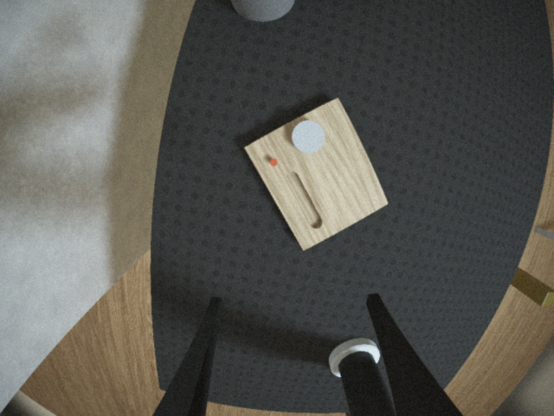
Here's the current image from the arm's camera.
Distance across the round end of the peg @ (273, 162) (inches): 0.3
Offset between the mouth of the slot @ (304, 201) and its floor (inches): 0.3
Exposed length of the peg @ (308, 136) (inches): 0.5
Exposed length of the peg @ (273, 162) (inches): 0.4
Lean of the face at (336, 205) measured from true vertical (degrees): 90
